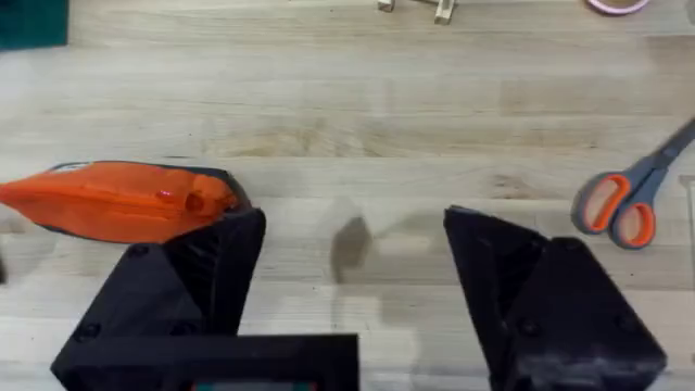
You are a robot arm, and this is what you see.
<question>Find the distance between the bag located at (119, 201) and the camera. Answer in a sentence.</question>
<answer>In this image, the depth of the bag located at (119, 201) is roughly 0.353 m.</answer>
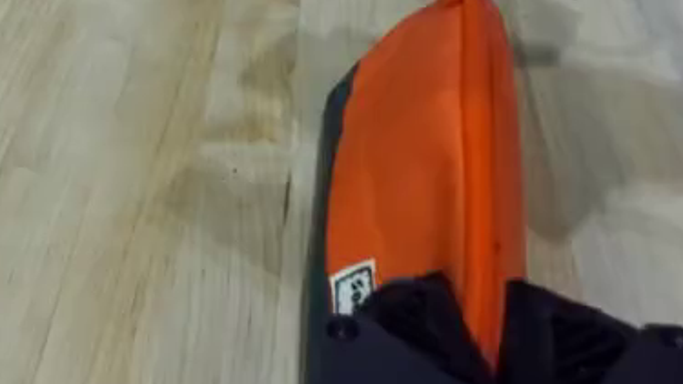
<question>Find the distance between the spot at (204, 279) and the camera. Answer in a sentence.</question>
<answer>In this image, the depth of the spot at (204, 279) is roughly 0.283 m.</answer>
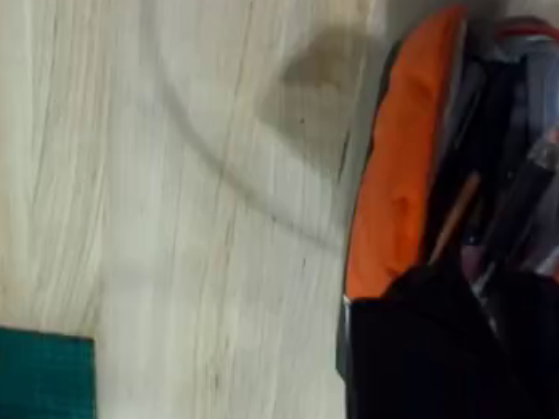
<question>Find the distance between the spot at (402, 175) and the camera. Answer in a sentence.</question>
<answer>In this image, the depth of the spot at (402, 175) is roughly 0.245 m.</answer>
